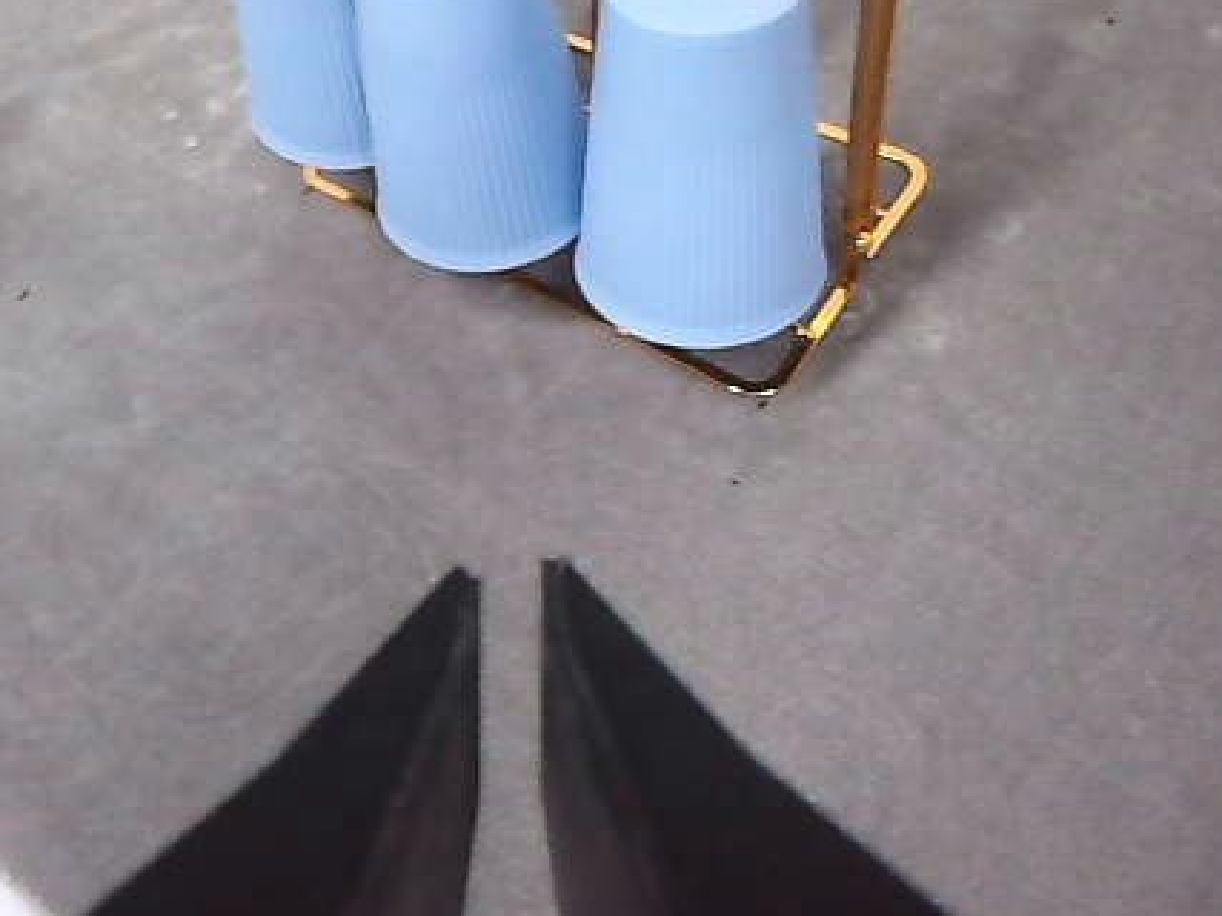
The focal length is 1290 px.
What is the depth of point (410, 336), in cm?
48.2
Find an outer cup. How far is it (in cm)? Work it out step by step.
Location: (699, 253)
Edges: (590, 138), (814, 138)
Apparent span = 814 - 590 = 224 px
True span: about 6.3 cm
Depth = focal length * true span / apparent span = 1290 * 6.3 / 224 = 36.3 cm
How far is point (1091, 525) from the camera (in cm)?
39.3
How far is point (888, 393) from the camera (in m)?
0.43
